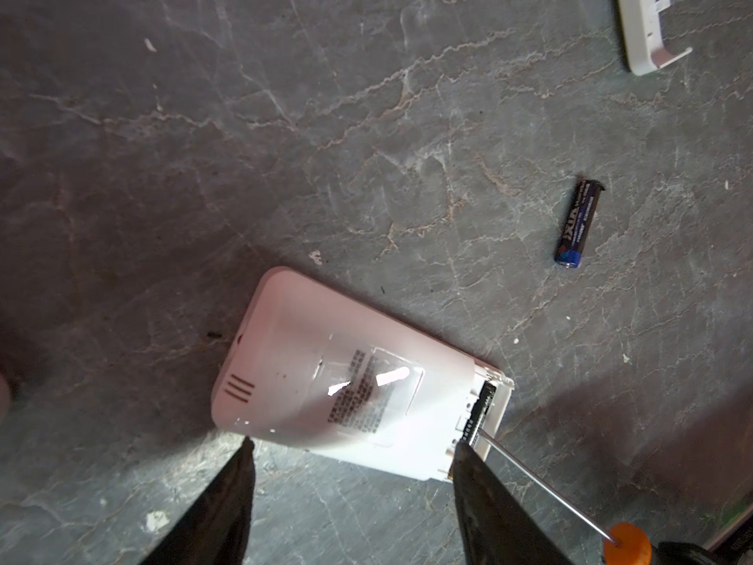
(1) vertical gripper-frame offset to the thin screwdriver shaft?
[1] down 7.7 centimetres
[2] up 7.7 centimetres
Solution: 1
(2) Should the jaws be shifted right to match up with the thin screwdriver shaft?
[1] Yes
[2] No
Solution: 1
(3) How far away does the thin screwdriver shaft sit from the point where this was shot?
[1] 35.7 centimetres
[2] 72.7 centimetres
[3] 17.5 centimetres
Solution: 3
